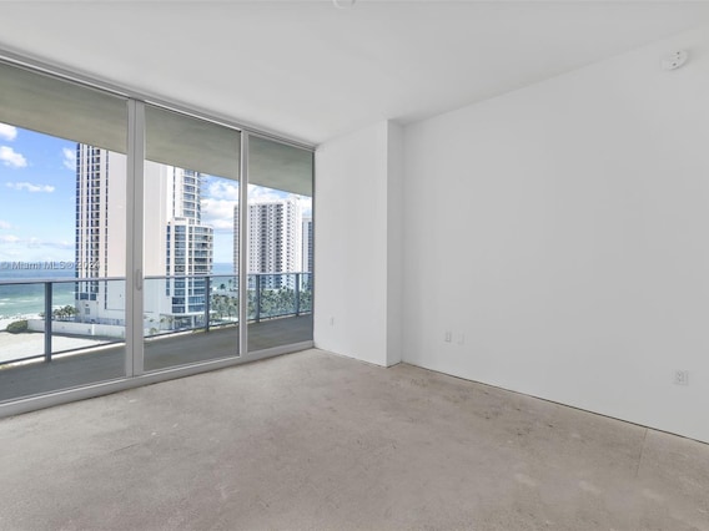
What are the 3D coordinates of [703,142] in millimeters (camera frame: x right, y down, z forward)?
(2261, -799, 2362)

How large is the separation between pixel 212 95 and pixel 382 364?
10.5 ft

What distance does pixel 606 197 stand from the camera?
2725 millimetres

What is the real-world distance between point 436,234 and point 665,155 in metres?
1.85

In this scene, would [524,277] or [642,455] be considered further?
[524,277]

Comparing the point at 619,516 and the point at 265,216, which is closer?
the point at 619,516

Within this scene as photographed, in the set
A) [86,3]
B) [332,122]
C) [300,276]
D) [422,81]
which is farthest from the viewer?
[300,276]

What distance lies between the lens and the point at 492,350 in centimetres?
335

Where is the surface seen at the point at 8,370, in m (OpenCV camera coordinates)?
(-3.39, 1.03, 3.24)

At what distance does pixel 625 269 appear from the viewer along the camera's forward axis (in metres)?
2.64

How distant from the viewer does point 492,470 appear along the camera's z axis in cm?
198

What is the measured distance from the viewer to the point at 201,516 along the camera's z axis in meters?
1.54

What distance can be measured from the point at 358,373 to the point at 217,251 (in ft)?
7.25

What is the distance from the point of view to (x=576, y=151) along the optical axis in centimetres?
286

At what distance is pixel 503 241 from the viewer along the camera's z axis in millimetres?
3275

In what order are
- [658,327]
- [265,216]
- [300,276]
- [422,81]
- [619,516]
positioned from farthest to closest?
[300,276], [265,216], [422,81], [658,327], [619,516]

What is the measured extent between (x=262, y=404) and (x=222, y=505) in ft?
3.87

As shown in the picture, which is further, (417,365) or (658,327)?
(417,365)

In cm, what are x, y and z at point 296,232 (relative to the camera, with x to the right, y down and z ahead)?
(-86, -48, 503)

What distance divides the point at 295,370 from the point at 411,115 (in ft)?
9.82

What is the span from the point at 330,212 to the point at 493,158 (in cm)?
202

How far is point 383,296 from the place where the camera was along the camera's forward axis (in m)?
3.88

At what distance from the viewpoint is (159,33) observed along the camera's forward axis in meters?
2.28
